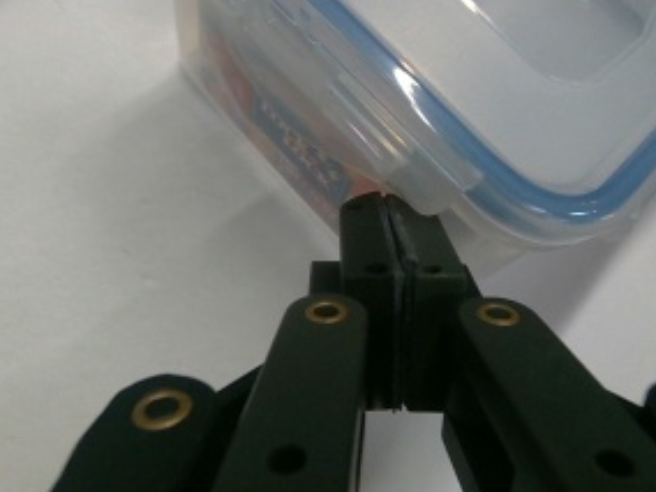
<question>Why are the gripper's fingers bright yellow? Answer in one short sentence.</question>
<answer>The gripper's fingers are black, not bright yellow.</answer>
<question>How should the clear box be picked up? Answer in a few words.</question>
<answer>Grip gently, keeping it level.</answer>
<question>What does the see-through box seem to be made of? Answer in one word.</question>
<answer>Plastic</answer>
<question>Which would the camera see as farther away: the surface at <460, 24> or the surface at <470, 474>?</question>
<answer>surface at <460, 24></answer>
<question>Checking: how far is the container at <507, 77> from my camera right now? I need it in mm.</question>
<answer>189</answer>
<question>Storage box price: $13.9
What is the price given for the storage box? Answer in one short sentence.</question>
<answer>The storage box costs $13.9.</answer>
